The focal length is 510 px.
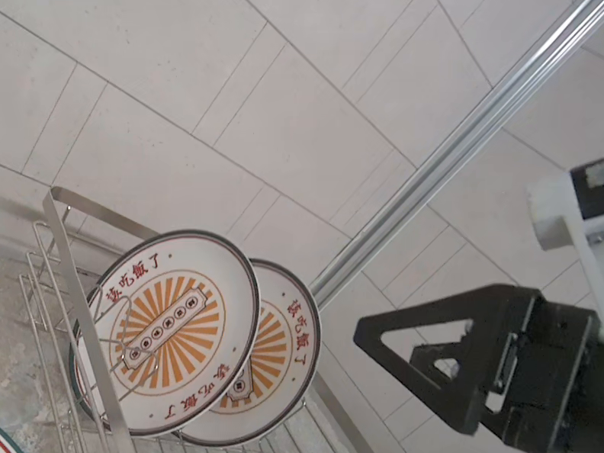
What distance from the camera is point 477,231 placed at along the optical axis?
863 mm

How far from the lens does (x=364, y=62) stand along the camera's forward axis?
70.9cm

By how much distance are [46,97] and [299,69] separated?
11.68 inches

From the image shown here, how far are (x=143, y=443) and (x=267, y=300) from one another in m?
0.172

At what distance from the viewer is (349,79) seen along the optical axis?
27.94 inches

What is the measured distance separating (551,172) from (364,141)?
0.829ft

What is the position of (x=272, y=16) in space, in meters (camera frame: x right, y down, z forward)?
(-0.040, -0.201, 0.592)

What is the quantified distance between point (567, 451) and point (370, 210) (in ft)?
2.096

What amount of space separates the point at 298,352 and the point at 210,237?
0.123m

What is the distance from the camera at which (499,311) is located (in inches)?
10.57

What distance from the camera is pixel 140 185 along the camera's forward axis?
1.986ft

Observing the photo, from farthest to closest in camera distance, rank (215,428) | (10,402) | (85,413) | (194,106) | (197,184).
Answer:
(197,184) > (194,106) > (215,428) > (85,413) > (10,402)

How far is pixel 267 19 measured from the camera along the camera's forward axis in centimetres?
58.8

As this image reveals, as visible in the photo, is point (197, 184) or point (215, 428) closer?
point (215, 428)

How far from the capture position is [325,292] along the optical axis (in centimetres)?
92.7

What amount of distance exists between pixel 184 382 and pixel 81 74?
0.304 m

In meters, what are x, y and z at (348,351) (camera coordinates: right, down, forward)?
(0.071, 0.198, 0.891)

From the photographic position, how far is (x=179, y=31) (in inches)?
21.03

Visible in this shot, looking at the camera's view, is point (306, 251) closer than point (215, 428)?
No

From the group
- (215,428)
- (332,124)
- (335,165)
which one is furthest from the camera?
(335,165)

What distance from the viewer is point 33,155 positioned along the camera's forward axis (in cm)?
49.8

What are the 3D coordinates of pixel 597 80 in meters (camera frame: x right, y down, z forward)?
(0.362, -0.165, 0.860)

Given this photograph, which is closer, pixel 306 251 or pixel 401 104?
pixel 401 104
